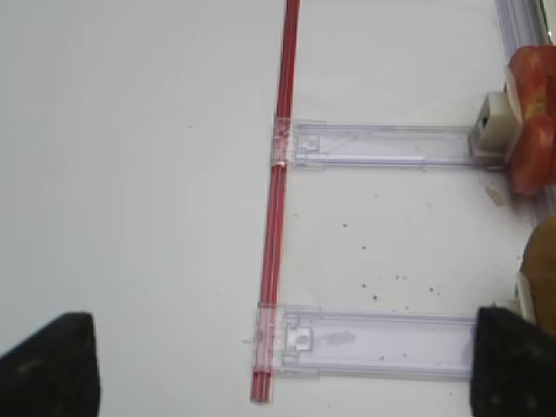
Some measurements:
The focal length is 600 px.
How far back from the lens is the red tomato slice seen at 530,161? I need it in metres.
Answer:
0.340 m
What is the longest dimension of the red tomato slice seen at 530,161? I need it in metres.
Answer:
0.046 m
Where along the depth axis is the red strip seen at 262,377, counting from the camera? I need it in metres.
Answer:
0.330 m
